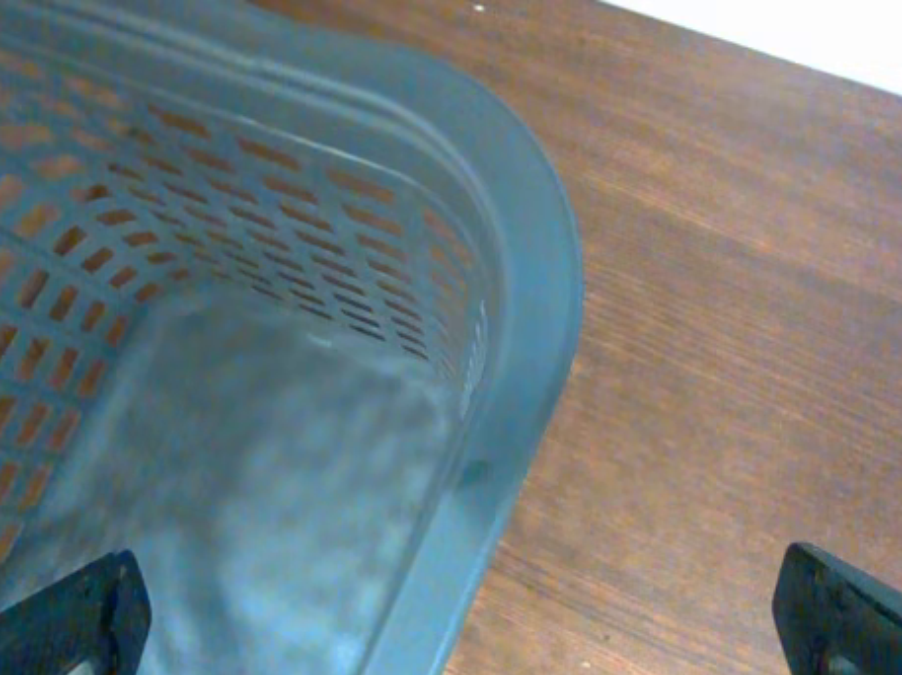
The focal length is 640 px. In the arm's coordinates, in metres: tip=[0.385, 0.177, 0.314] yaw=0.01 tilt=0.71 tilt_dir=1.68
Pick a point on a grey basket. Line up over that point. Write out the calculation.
Grey basket: at (123, 164)
Going straight down, the gripper lands at: (476, 566)
Offset right in the picture ≈ -0.166 m
Offset up in the picture ≈ 0.162 m
Picture right, in the arm's axes = (cos(yaw), sin(yaw)) = (cos(0.01), sin(0.01)) = (1.000, 0.010)
Picture up, in the arm's axes = (-sin(yaw), cos(yaw)) = (-0.010, 1.000)
Move = offset right × picture right + offset up × picture up = -0.166 × (1.000, 0.010) + 0.162 × (-0.010, 1.000) = (-0.168, 0.160) m
Goal = tip + move = (0.385, 0.177) + (-0.168, 0.160) = (0.217, 0.337) m
Distance to move = √((-0.168)² + 0.160²) = 0.232 m
Lined up before the move (within 0.02 m)? 0.232 ≥ 0.02, so no
